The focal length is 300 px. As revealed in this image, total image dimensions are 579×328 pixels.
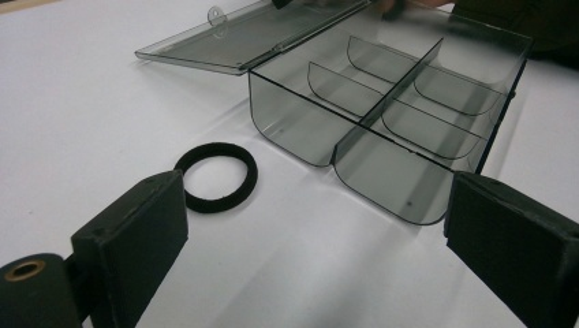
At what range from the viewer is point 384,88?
9.48 inches

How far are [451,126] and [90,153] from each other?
23.8cm

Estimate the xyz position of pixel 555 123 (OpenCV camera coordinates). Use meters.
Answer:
(0.206, -0.031, 0.228)

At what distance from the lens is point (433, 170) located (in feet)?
0.418

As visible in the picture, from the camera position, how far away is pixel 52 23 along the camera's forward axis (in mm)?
283

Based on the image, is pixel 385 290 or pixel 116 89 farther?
pixel 116 89

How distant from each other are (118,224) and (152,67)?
216mm

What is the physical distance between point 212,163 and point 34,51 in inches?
8.14

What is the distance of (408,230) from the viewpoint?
0.155m

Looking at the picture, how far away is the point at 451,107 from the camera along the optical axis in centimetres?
22.9

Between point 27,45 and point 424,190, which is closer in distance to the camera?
point 424,190

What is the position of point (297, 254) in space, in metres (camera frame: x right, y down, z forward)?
(0.003, 0.043, 0.142)

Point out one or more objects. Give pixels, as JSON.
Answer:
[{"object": "black ring", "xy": [215, 176]}]

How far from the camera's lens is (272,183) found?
0.169 metres

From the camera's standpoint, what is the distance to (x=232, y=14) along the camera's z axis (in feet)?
1.044

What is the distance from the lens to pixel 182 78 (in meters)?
0.233

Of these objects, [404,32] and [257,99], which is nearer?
[257,99]

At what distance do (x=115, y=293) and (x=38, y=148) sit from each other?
0.167 meters
